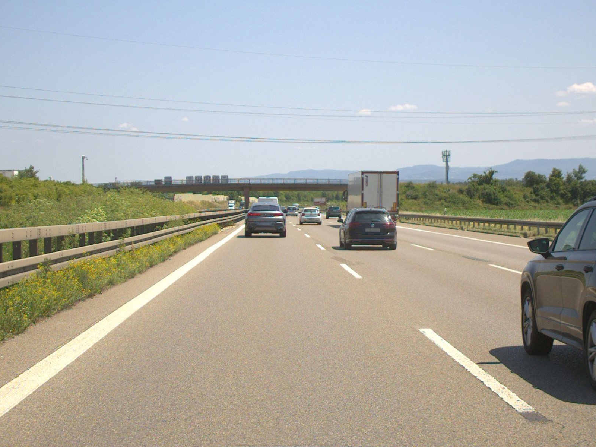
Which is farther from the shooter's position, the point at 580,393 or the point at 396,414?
the point at 580,393

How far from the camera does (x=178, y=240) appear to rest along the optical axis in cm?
3803

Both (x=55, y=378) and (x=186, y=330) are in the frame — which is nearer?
(x=55, y=378)

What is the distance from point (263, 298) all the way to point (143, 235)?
1134 centimetres

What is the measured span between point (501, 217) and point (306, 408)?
217ft

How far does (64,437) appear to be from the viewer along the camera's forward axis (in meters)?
8.30

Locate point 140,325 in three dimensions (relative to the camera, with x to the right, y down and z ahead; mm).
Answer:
(-1933, 1251, 15694)

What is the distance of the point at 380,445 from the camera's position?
808 cm

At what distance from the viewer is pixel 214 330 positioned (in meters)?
15.1

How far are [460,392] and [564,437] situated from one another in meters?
2.03

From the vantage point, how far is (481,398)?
395 inches

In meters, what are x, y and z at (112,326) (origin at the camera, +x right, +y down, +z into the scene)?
(-2.27, 1.25, 15.60)

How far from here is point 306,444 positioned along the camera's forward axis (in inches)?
315

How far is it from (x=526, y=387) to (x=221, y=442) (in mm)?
3479

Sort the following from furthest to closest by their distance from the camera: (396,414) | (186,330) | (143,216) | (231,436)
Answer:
(143,216) → (186,330) → (396,414) → (231,436)

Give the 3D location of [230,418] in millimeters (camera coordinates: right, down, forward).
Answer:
(-478, 1374, 9053)

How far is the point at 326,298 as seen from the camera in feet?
66.6

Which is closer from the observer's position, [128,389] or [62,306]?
[128,389]

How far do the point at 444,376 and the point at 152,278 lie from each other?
1455cm

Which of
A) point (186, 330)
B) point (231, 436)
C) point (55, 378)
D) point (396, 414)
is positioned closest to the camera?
point (231, 436)

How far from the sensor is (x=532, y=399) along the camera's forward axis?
396 inches

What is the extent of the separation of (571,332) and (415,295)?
384 inches

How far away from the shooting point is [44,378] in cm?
1093
